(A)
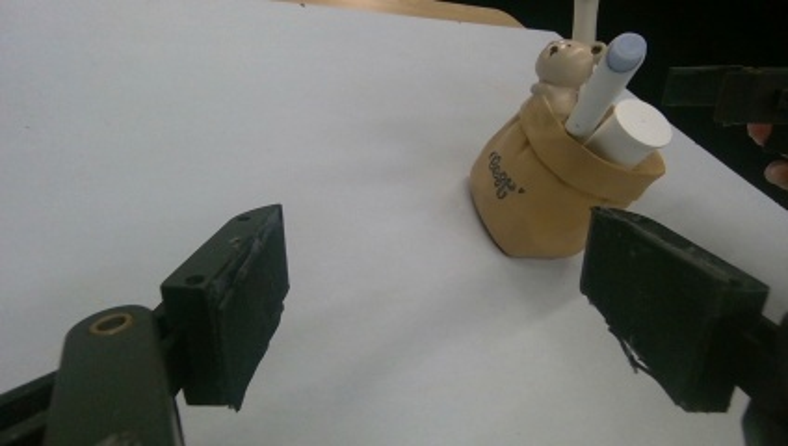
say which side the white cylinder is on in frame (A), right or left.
Right.
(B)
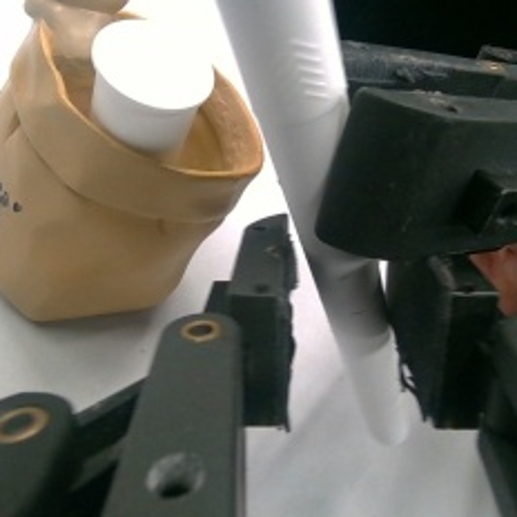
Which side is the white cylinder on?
Left.
